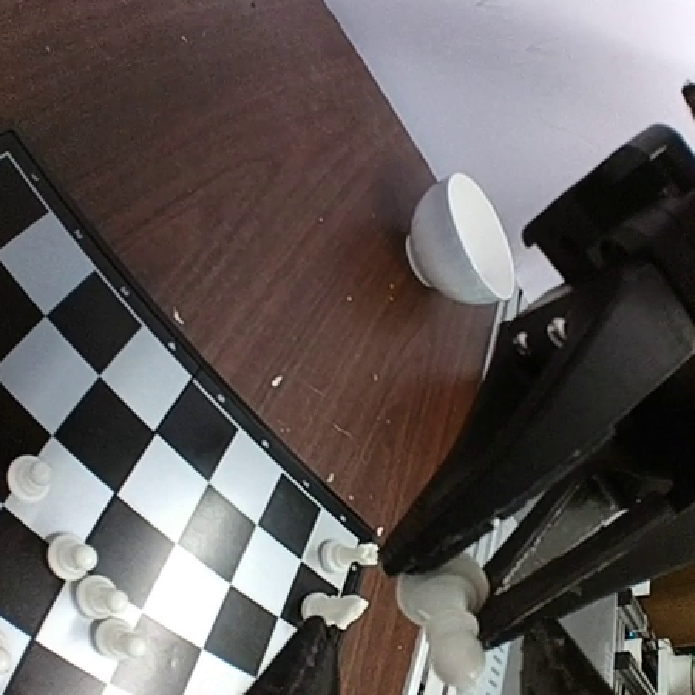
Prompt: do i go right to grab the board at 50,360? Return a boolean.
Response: false

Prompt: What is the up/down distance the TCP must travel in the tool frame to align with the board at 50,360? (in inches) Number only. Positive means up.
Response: 1.0

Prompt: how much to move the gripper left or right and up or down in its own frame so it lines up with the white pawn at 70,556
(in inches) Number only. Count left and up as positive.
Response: 4.8, -1.1

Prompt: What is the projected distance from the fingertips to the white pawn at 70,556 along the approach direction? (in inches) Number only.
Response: 1.5

